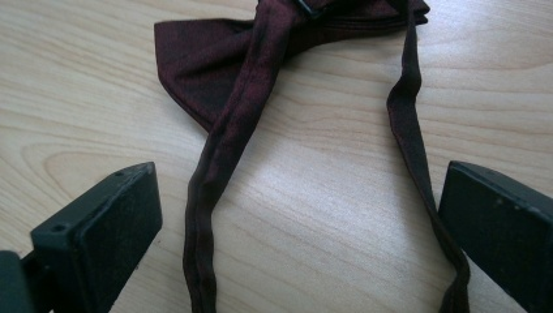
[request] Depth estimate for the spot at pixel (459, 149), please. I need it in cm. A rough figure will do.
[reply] It's about 11 cm away.
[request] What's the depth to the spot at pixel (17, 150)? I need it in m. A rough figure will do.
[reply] Depth: 0.13 m.
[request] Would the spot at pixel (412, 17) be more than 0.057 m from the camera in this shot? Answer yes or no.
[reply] yes
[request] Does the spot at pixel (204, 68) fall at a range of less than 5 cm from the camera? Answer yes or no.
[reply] no
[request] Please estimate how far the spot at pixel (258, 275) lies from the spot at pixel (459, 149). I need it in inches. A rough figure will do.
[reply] Somewhere around 3 in.
